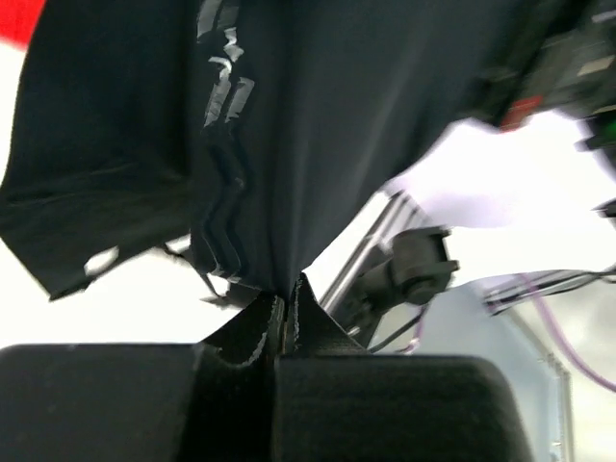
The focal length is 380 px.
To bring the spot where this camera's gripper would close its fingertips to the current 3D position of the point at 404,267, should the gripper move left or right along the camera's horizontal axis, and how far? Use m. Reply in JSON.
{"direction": "right", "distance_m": 0.128}

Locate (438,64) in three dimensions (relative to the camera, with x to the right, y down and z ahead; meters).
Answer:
(0.061, -0.079, 0.174)

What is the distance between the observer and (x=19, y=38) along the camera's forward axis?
0.41 metres

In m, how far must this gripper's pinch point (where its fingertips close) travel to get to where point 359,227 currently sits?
0.51

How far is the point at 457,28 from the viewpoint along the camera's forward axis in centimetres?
16.9

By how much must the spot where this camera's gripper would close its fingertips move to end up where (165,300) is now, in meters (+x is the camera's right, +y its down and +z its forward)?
(-0.139, 0.051, 0.236)

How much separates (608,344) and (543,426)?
26.8cm

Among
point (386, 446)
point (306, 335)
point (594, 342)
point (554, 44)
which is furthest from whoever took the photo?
point (594, 342)

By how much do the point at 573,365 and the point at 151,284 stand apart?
962 mm

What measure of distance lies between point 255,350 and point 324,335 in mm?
18

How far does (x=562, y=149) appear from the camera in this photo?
604mm

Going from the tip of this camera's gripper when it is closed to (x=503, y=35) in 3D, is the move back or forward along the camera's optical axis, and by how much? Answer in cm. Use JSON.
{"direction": "forward", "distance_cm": 2.8}

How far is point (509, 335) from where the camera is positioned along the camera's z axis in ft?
2.58

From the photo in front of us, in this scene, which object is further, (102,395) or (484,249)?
(484,249)

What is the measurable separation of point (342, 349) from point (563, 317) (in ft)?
3.15

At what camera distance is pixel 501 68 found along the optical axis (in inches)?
7.20

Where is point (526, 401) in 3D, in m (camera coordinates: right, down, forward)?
(0.417, 0.320, 0.707)

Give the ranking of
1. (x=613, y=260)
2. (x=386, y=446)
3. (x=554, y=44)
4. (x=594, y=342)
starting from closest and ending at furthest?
(x=386, y=446) < (x=554, y=44) < (x=613, y=260) < (x=594, y=342)

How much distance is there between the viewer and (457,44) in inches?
6.83

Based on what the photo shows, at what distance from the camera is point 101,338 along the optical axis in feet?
1.10

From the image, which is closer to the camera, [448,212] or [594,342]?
[448,212]

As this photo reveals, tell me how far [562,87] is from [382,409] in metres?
0.25

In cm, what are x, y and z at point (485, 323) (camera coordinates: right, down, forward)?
(35.7, 18.0, 74.7)

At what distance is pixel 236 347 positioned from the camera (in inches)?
2.97

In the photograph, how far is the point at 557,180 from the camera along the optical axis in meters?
0.63

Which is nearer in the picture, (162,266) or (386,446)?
(386,446)

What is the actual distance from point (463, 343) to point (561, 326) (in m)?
0.35
